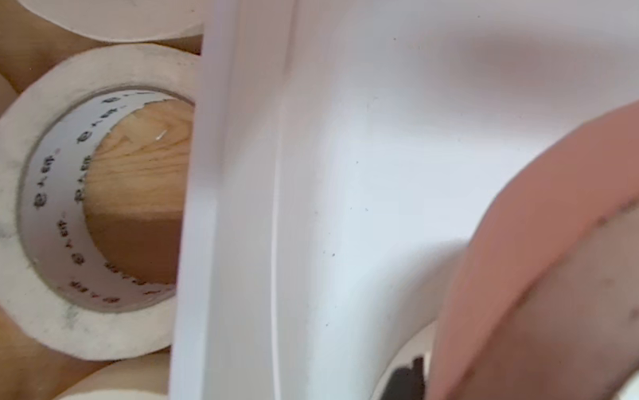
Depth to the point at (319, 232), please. 25.9 centimeters.
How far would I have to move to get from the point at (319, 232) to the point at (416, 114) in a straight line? 6.6 centimeters.
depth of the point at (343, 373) 26.2 centimeters.
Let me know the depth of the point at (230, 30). 17.2 centimeters.
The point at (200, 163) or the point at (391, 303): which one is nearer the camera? The point at (200, 163).
